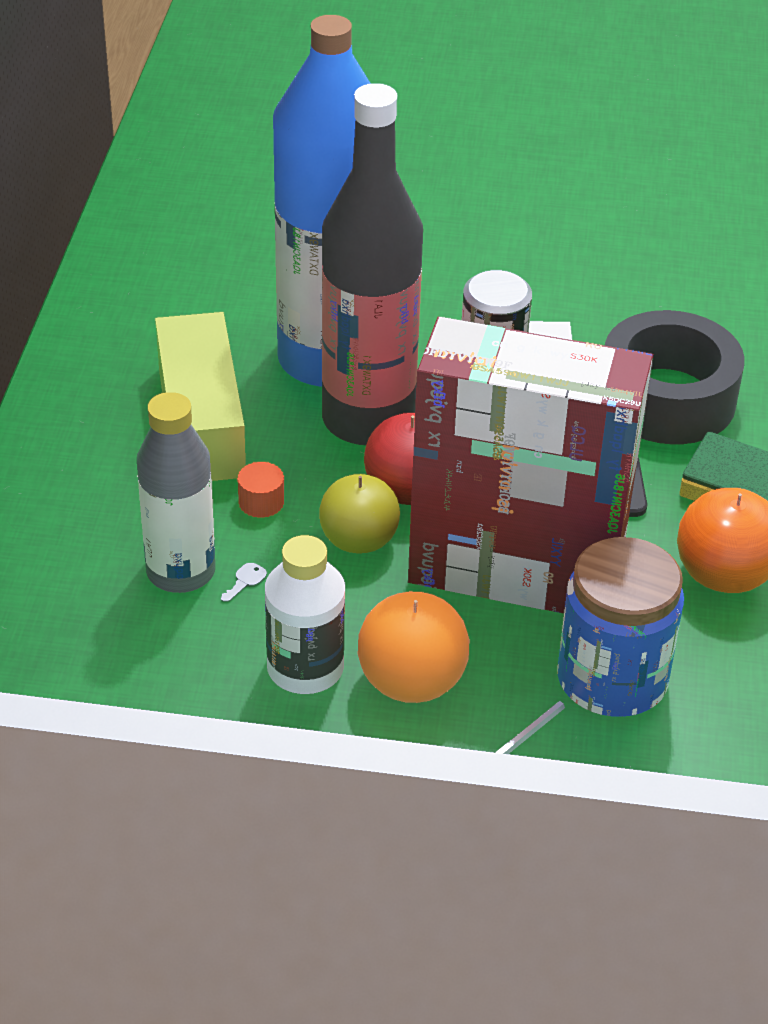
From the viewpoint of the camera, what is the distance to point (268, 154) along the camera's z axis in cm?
188.8

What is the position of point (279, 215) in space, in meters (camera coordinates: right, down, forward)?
(-0.082, -0.232, 1.556)

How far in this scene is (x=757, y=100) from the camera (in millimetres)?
1975

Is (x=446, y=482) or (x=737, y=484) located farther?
(x=737, y=484)

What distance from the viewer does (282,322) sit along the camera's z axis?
1627 millimetres

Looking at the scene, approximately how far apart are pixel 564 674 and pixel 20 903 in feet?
1.58

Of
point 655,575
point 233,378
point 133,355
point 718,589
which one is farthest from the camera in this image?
point 133,355

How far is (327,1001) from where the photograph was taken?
1072 millimetres

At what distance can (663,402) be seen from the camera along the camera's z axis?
1.57 metres

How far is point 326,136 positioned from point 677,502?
39.2 cm

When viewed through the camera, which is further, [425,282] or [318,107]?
[425,282]

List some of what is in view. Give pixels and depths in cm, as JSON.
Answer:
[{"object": "jar", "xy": [620, 626], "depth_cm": 133.2}]

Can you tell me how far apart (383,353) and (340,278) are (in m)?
0.07

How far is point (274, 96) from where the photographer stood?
1.96 m

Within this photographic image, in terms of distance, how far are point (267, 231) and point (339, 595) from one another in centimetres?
54.3

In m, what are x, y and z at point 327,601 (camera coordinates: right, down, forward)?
(-0.038, 0.061, 1.353)

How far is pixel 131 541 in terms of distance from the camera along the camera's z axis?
4.957ft

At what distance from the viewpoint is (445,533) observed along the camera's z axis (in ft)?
4.72
